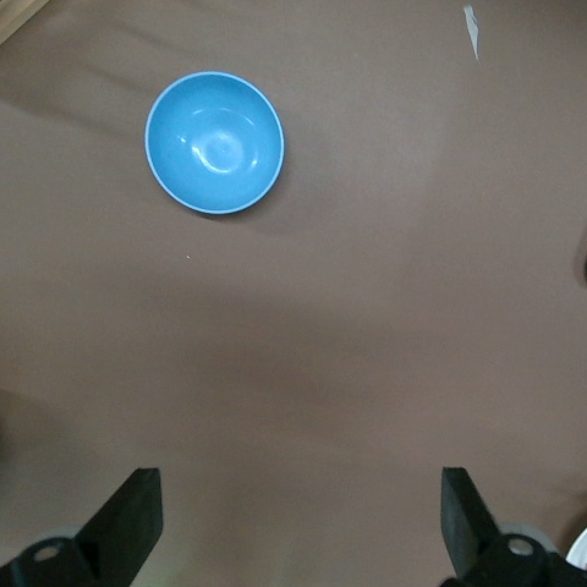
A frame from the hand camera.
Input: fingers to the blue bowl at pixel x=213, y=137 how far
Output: Roughly 42 centimetres.
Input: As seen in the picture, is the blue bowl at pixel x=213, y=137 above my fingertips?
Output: Yes.
